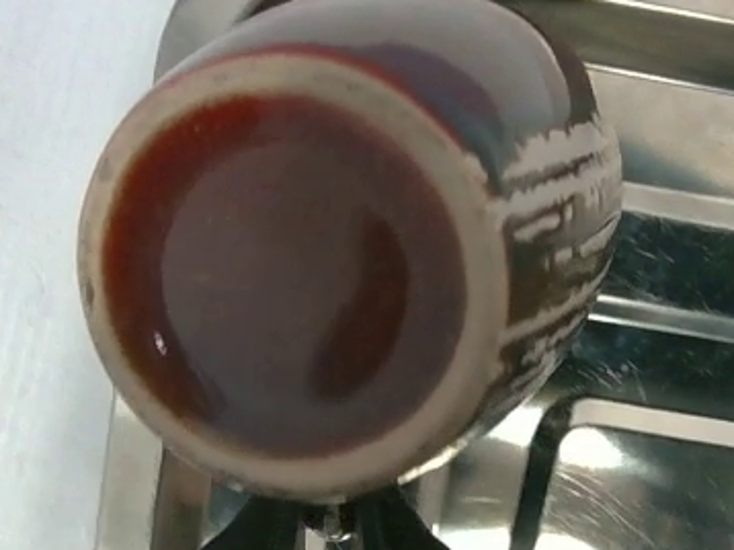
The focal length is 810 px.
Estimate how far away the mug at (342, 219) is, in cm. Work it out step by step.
True size ≈ 6.0 cm
Edge pixels: (213, 44), (493, 424)
Apparent size = √((493 − 213)² + (424 − 44)²) = 472 px
Distance = focal length × true size ÷ apparent size = 810 × 6.0 ÷ 472 = 10.3 cm
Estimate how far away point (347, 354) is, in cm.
10.3
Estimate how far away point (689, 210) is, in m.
0.162
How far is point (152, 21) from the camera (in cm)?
15.7
